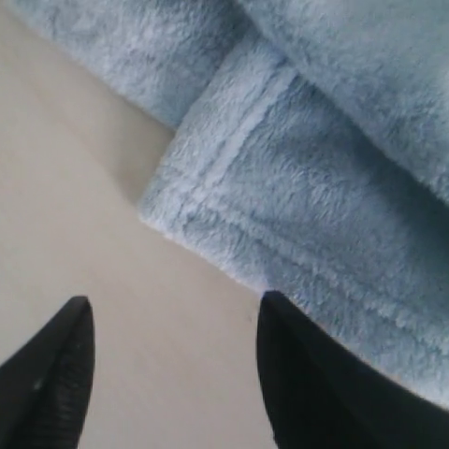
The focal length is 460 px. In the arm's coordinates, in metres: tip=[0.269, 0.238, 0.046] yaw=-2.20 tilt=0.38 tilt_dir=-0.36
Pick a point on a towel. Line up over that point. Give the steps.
Towel: pixel (325, 186)
Where the gripper would land: (185, 294)
Offset right in the picture ≈ 0.046 m
Offset up in the picture ≈ 0.039 m
Picture right, in the arm's axes = (cos(yaw), sin(yaw)) = (cos(-2.20), sin(-2.20)) = (-0.589, -0.808)
Picture up, in the arm's axes = (-sin(yaw), cos(yaw)) = (0.808, -0.589)
Move = offset right × picture right + offset up × picture up = 0.046 × (-0.589, -0.808) + 0.039 × (0.808, -0.589) = (0.004, -0.060) m
Goal = tip + move = (0.269, 0.238) + (0.004, -0.060) = (0.273, 0.178) m
Distance to move = √(0.004² + (-0.060)²) = 0.060 m
Lined up before moving (within 0.02 m)? 0.060 ≥ 0.02, so no
